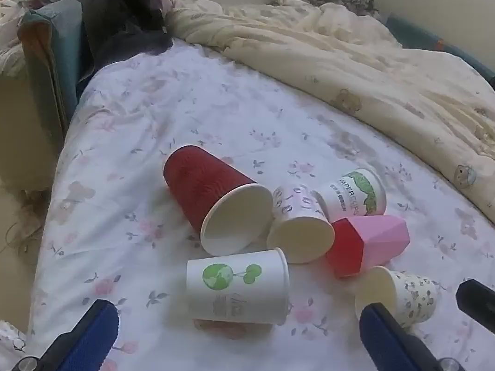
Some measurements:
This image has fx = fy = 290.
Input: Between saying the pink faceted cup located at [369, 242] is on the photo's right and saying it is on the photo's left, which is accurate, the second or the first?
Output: The first.
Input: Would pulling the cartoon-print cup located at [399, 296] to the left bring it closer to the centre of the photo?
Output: Yes.
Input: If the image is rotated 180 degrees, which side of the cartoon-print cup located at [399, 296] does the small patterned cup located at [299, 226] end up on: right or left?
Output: Right.
